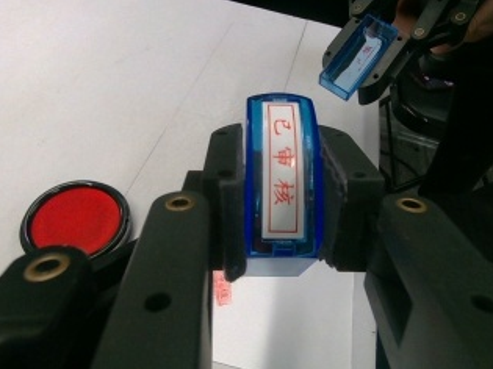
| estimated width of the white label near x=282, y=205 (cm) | 1.1 |
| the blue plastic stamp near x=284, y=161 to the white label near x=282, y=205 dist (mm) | 13 |
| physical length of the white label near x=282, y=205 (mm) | 43 |
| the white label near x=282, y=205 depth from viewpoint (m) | 0.098 |
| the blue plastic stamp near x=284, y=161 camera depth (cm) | 10.1 |
